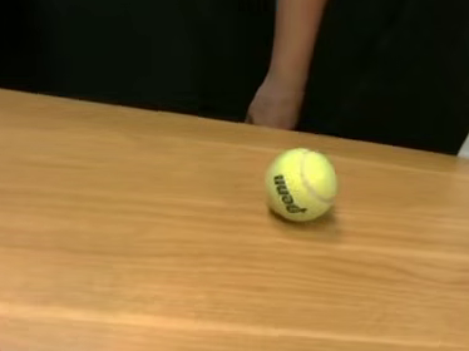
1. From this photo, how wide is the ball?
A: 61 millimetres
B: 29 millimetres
A
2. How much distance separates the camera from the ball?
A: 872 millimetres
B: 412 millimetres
B
